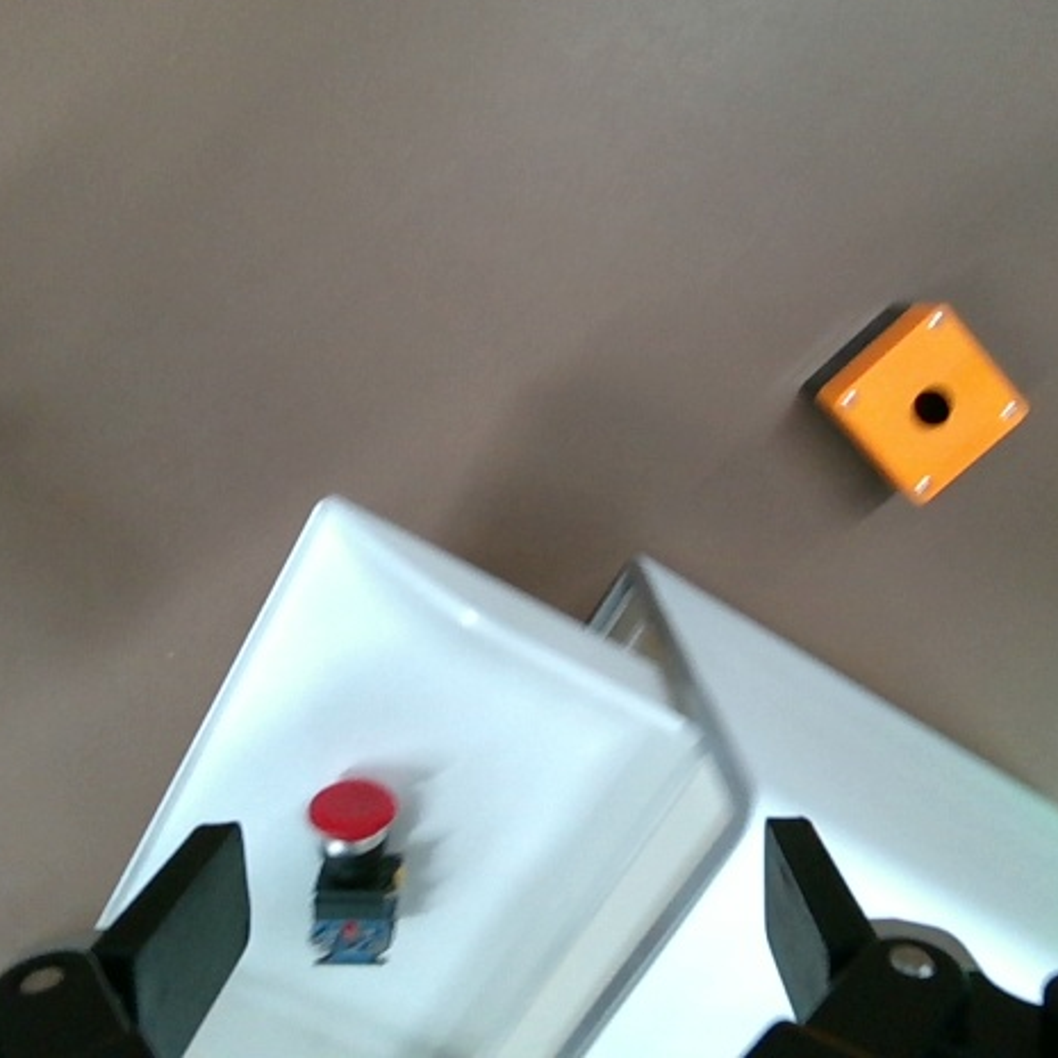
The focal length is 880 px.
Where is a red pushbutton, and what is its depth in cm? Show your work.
Pixel: (353, 808)
Opposite edges: (310, 809), (397, 809)
Apparent size = 397 − 310 = 87 px
Real size ≈ 3.7 cm
Depth = focal length × real size ÷ apparent size = 880 × 3.7 ÷ 87 = 37.4 cm
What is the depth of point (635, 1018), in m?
0.291
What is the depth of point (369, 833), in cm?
37.6
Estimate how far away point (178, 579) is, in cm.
53.5
